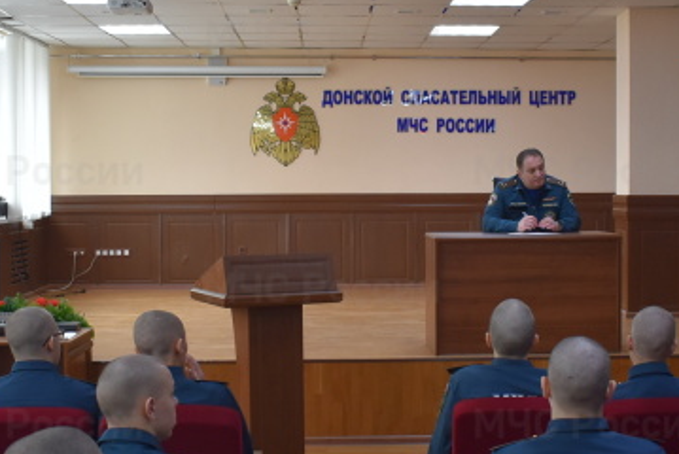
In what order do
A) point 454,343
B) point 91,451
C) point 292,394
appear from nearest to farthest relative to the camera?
point 91,451 < point 292,394 < point 454,343

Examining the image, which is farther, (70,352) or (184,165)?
(184,165)

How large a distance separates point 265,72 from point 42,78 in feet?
9.71

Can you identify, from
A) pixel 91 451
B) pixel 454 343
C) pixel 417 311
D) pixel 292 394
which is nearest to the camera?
pixel 91 451

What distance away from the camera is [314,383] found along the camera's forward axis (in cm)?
716

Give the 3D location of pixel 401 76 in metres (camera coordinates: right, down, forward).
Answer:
(0.88, -2.10, 14.29)

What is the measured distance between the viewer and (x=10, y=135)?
12.8m

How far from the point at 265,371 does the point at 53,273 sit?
9.04 meters

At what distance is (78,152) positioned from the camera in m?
14.3

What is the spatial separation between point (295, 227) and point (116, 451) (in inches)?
451

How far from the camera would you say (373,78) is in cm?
1428

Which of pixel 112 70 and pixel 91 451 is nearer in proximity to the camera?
pixel 91 451

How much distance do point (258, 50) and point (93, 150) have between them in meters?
2.67

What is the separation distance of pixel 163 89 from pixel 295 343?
9128 mm

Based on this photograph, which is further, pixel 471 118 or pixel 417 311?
pixel 471 118

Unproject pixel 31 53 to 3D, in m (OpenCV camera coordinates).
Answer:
(-3.96, -2.23, 13.29)

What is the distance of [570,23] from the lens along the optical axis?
11.5 metres

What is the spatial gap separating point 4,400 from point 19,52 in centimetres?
1001

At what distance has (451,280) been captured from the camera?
7729 millimetres

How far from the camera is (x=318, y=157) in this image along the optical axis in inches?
564

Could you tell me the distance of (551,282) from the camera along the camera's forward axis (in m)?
7.81

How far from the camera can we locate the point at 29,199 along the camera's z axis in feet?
43.3

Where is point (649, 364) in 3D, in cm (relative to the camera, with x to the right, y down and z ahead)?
(119, 52, 388)
